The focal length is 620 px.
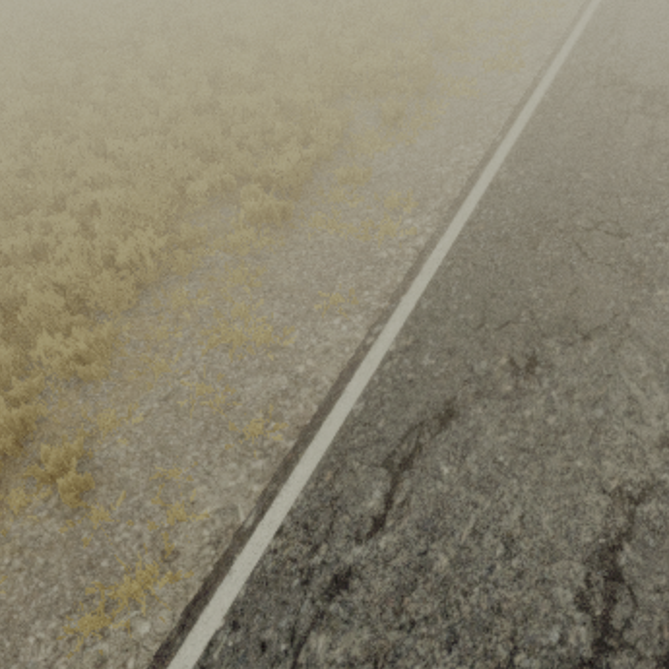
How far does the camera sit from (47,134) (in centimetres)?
1061

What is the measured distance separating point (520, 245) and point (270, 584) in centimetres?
508

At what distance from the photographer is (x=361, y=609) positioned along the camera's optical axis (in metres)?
4.64

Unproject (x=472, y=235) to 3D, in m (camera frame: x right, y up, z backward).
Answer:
(1.67, 1.24, -8.08)

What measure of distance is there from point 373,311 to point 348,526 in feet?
9.38

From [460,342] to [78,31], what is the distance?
12691mm

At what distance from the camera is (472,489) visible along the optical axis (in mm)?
5372

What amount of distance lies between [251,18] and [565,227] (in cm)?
996

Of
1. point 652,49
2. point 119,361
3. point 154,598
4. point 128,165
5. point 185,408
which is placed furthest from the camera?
point 652,49

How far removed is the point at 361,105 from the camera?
1134 centimetres

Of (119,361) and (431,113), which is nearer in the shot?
(119,361)

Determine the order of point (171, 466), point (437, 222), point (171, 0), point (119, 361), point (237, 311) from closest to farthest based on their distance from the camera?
point (171, 466), point (119, 361), point (237, 311), point (437, 222), point (171, 0)

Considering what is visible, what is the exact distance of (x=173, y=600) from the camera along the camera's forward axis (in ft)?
15.8

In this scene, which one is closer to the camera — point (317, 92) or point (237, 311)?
point (237, 311)

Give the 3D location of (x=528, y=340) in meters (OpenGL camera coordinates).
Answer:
(1.93, -0.06, -6.64)

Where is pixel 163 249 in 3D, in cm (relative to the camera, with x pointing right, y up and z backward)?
(-241, 119, -843)

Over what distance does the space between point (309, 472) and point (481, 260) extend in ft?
11.7

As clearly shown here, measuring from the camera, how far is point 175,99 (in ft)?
36.2

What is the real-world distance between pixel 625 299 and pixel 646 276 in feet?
1.65

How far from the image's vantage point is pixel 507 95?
37.0 feet

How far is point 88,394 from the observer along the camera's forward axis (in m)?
6.45

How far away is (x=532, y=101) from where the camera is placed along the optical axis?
35.4 ft

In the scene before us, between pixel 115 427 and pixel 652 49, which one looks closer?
pixel 115 427
